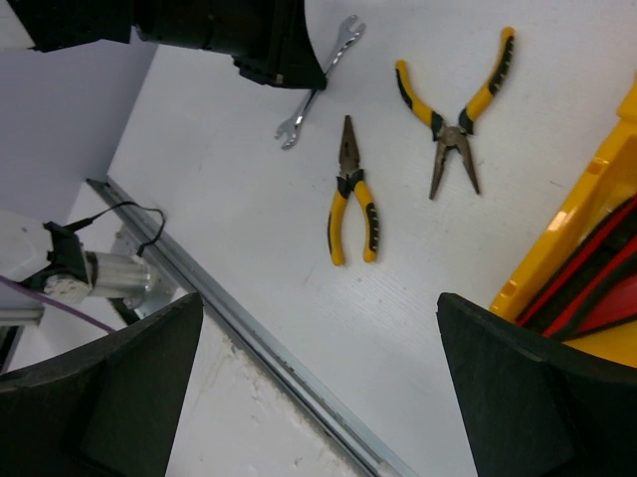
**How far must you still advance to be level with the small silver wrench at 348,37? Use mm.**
394 mm

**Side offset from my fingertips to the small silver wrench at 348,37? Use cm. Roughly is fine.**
right 3 cm

